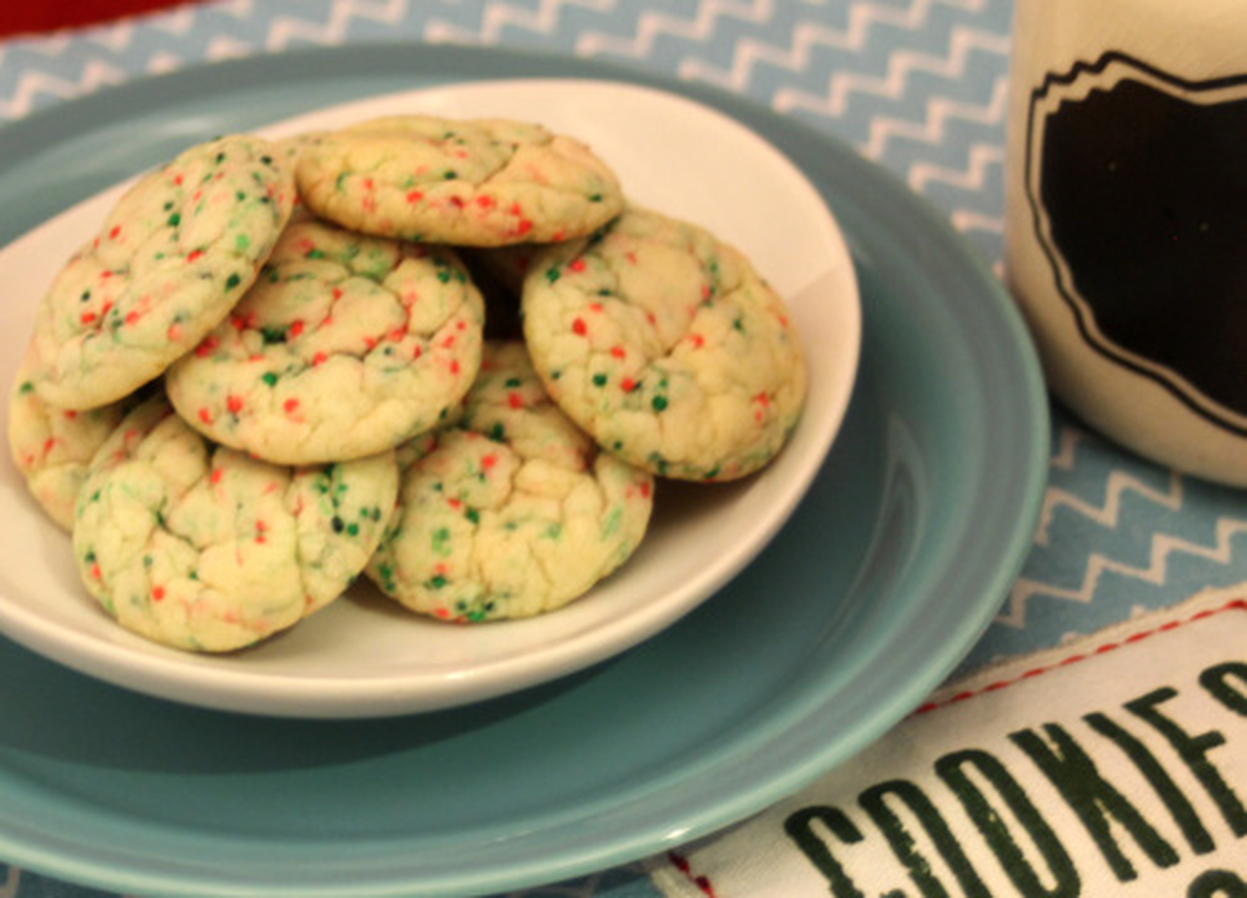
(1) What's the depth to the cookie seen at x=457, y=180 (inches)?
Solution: About 15.8 in.
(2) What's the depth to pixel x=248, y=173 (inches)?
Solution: About 15.6 in.
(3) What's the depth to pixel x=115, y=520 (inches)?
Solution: About 15.4 in.
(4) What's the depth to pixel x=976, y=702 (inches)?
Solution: About 16.5 in.
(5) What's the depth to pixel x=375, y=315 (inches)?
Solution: About 15.8 in.
